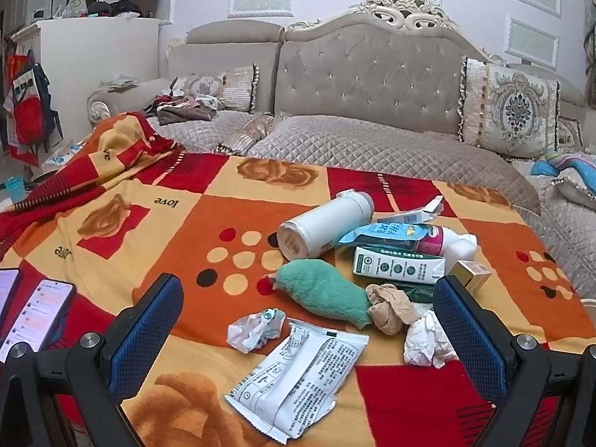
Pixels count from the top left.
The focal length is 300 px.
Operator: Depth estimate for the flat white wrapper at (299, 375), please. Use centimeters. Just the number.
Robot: 22.6
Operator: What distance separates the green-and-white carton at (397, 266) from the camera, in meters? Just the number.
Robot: 0.354
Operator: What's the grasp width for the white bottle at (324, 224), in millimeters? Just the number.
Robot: 59
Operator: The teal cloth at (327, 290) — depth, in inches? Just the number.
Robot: 12.5
